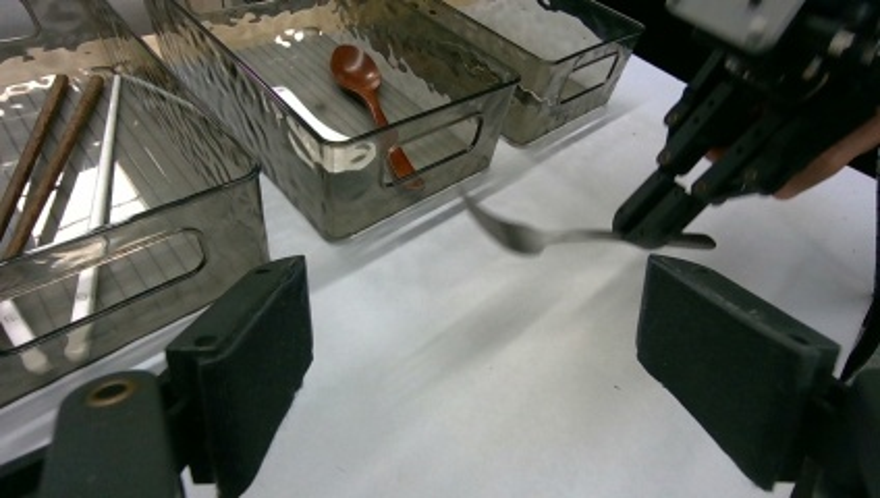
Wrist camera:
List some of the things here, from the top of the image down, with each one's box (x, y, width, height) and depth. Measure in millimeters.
gray transparent plastic bin: [0, 0, 268, 407]; 191 mm
gray transparent plastic bin: [147, 0, 372, 241]; 388 mm
gray transparent plastic bin: [428, 0, 215, 145]; 335 mm
brown wooden spoon: [330, 46, 93, 143]; 376 mm
brown wooden chopstick: [0, 75, 68, 164]; 321 mm
silver metal utensil: [64, 75, 58, 286]; 193 mm
brown wooden chopstick: [4, 77, 100, 180]; 259 mm

